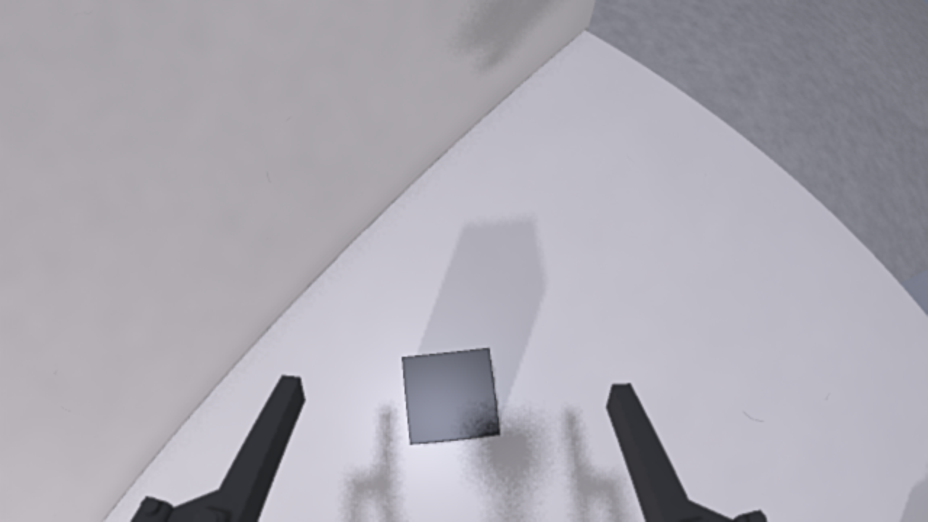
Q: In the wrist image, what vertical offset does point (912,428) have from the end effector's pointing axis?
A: 0.127m down
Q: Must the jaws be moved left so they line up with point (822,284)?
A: no
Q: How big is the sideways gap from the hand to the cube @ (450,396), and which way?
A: 0.004m left
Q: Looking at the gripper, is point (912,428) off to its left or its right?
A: right
